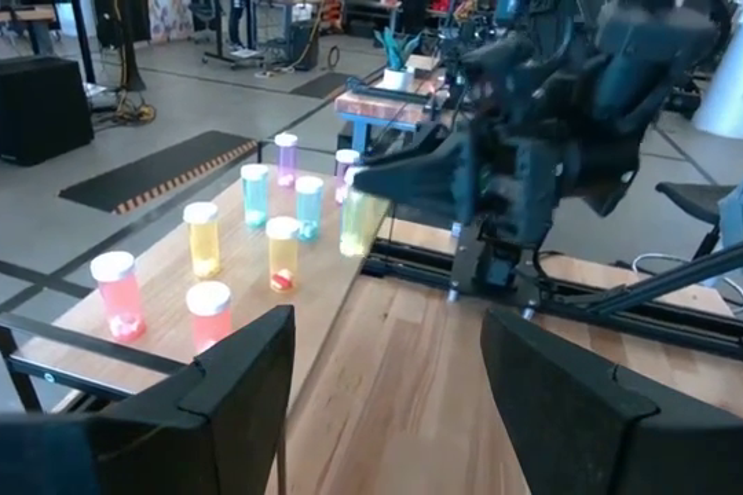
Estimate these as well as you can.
If the end effector travels 8cm straight along where it's pointed, does it stop short of the red-pink medicine bottle @ (113, 266)? Return JSON.

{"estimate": true}

Which way must you shift to be aligned with the red-pink medicine bottle @ (113, 266): left or right? Return JSON.

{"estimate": "left"}

You're trying to reach the pale yellow bottle @ (202, 212). Move left or right? Return JSON.

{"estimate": "left"}

What's the forward offset of the pale yellow bottle @ (202, 212) from the fingertips along the tool axis (cm)? Round it. Return JSON.

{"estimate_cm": 27}

